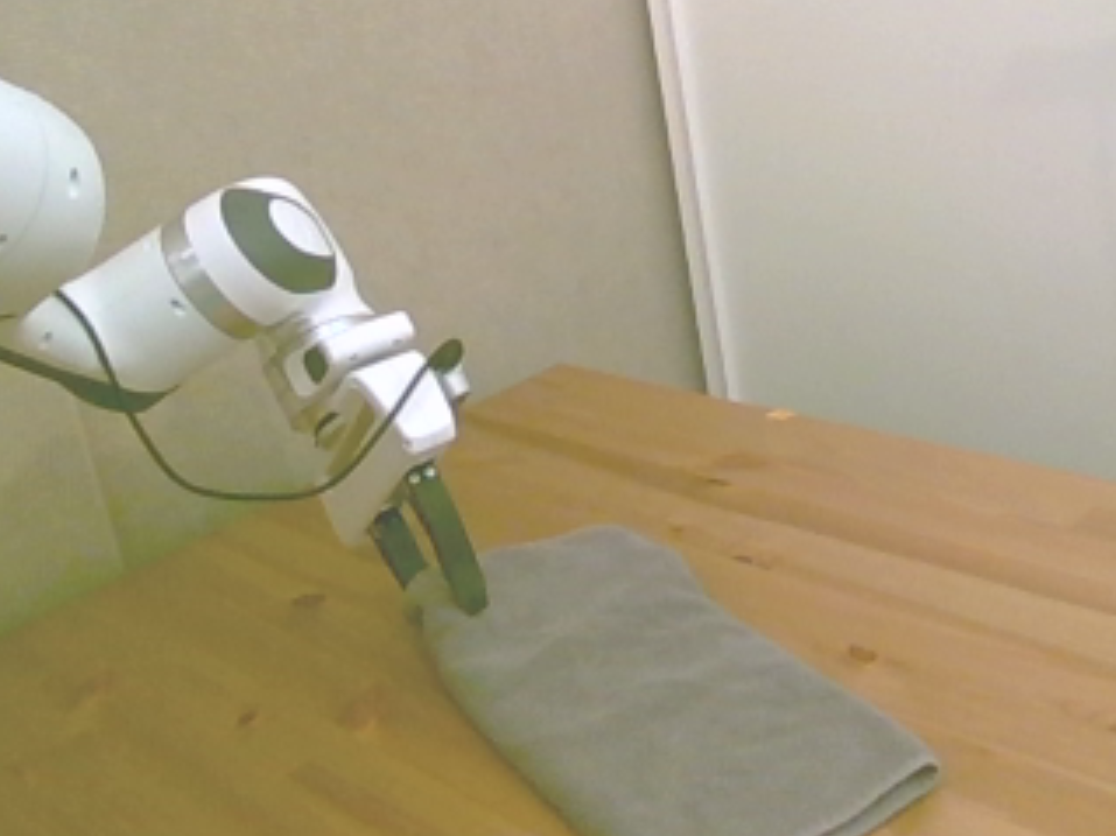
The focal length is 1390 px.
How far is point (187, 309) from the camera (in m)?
0.89
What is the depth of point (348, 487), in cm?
98.7
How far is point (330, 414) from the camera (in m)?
0.96
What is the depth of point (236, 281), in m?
0.89
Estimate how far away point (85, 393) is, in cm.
88.8
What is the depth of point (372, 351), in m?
0.92
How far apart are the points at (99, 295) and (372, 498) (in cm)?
22.3
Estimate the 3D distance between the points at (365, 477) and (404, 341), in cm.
10.2
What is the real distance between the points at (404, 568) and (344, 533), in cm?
6.7
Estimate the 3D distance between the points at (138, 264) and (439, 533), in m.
0.26
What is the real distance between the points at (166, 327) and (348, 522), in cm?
20.8
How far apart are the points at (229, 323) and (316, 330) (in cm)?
7.3
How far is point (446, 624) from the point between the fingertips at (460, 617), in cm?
3.4
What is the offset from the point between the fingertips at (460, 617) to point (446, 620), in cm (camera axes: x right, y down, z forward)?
-1.6, 1.1, 2.8
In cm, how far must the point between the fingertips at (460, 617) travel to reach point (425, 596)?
4.4
